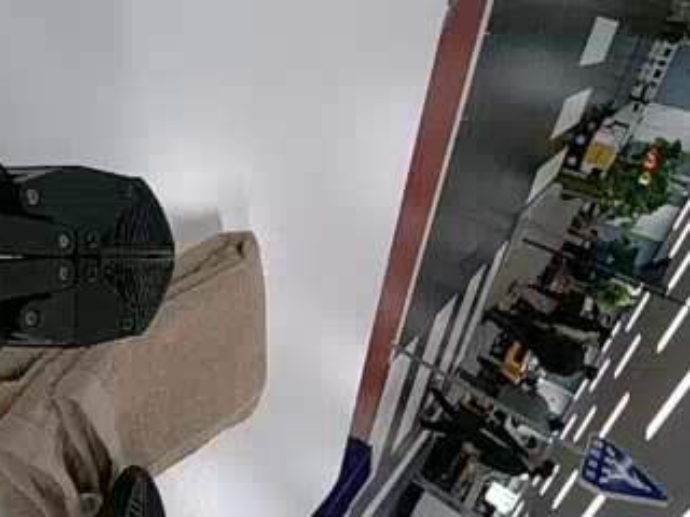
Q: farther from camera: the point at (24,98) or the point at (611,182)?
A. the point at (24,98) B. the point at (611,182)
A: B
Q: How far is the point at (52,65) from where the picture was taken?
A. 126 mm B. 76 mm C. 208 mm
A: C
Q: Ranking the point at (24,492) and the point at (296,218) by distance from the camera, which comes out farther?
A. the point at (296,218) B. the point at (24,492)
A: A
